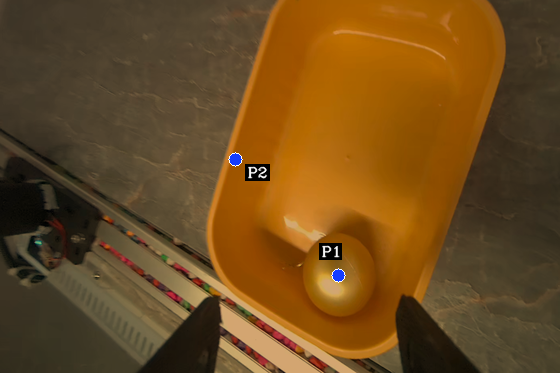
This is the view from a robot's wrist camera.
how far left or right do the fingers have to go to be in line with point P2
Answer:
60 mm to the left
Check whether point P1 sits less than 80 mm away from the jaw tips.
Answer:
Nope
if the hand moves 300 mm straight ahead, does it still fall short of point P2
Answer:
Nope
